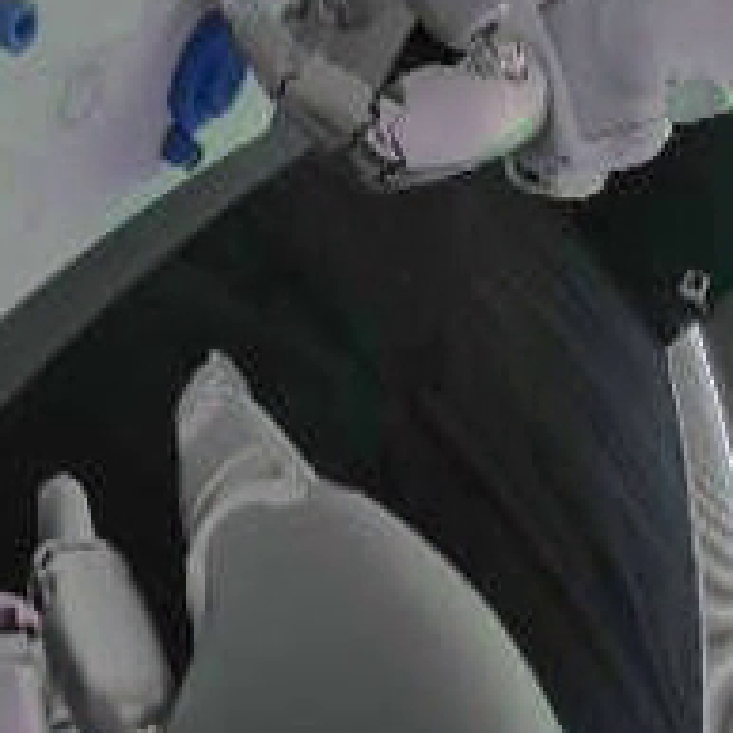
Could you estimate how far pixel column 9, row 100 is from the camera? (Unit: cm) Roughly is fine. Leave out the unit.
15
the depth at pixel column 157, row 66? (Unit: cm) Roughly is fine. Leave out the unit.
24
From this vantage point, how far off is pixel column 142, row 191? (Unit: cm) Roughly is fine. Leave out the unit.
30
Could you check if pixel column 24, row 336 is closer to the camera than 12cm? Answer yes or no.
No
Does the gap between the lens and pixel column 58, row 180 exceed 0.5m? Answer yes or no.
No
